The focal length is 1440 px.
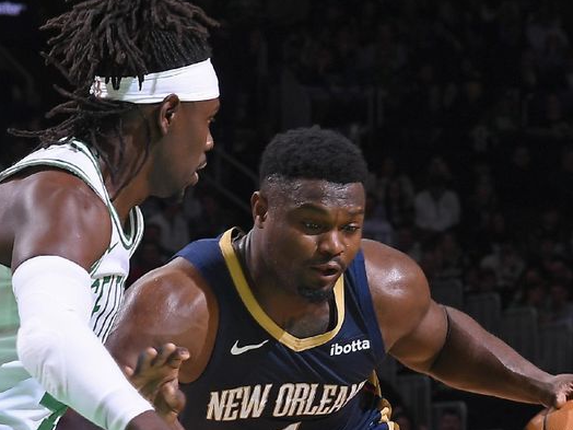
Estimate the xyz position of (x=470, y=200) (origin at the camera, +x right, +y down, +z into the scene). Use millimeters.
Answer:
(1826, -141, 14279)

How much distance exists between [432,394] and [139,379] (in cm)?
985

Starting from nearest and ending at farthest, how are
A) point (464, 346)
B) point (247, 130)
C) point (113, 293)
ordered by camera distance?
point (113, 293) → point (464, 346) → point (247, 130)

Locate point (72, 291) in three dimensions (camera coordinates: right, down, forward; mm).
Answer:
(-403, 144, 2726)

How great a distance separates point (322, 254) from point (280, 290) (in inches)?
10.1

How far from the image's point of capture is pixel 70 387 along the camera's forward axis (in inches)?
103

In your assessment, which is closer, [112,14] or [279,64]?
[112,14]

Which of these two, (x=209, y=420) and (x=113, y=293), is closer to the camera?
(x=113, y=293)

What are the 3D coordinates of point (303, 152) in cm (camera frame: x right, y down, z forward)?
(5, -18, 423)

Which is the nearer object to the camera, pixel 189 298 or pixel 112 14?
pixel 112 14

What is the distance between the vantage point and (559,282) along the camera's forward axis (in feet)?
42.8

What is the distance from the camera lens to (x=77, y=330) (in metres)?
2.64

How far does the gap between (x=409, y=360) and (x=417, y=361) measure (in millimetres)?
26

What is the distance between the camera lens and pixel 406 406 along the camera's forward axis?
40.0ft

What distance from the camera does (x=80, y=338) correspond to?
2.63 metres

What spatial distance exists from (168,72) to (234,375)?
4.04 ft

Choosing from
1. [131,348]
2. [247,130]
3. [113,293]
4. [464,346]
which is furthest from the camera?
[247,130]

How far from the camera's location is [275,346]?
14.1ft

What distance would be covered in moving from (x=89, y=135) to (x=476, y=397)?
9.89 m

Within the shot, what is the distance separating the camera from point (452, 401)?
1276 cm

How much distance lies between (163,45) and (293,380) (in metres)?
1.31

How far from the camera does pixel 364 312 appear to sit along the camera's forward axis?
442cm

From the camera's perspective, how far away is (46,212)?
9.45ft
